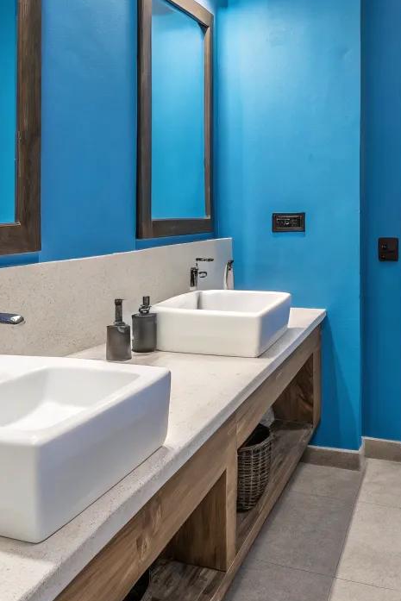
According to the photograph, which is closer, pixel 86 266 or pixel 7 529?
pixel 7 529

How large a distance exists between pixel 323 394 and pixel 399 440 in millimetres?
446

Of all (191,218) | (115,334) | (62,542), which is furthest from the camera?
(191,218)

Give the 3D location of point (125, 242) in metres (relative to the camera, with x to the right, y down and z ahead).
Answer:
(-0.26, -0.21, 2.27)

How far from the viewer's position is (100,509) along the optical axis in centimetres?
111

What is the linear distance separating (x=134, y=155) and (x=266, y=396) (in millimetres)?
932

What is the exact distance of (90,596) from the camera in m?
1.12

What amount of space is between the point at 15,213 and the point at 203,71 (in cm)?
159

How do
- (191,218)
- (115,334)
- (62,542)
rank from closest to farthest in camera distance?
(62,542) → (115,334) → (191,218)

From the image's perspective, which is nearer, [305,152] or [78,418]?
[78,418]

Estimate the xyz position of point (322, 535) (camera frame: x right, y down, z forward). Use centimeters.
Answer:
(45, 83, 256)

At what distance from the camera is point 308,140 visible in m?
3.02

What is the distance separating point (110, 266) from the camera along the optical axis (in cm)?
212

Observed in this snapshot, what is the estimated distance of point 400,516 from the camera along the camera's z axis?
107 inches

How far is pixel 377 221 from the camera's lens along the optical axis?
3165 millimetres

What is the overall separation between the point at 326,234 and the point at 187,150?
78 cm

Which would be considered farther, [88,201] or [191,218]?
[191,218]

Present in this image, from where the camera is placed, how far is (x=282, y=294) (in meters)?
2.58

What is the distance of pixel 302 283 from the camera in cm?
313

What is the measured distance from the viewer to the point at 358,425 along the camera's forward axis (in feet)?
10.4

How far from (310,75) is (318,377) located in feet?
4.63

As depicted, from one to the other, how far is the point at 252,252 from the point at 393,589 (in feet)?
5.01

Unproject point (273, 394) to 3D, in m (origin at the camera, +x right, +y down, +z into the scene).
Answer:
(0.24, 0.29, 2.23)
